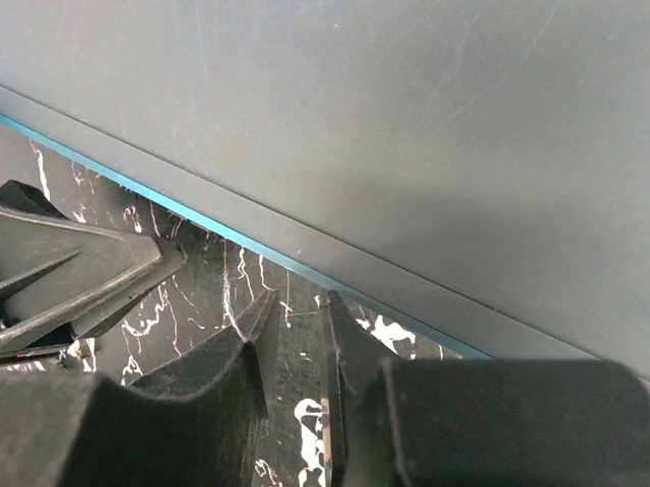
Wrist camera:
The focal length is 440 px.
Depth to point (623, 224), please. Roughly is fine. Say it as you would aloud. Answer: Twelve centimetres.
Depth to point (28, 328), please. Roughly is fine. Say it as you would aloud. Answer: Eighteen centimetres.
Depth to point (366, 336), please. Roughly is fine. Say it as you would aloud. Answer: Ten centimetres.
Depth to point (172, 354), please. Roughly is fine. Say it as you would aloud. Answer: Twenty-nine centimetres.
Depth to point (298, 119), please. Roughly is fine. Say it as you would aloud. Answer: Sixteen centimetres.
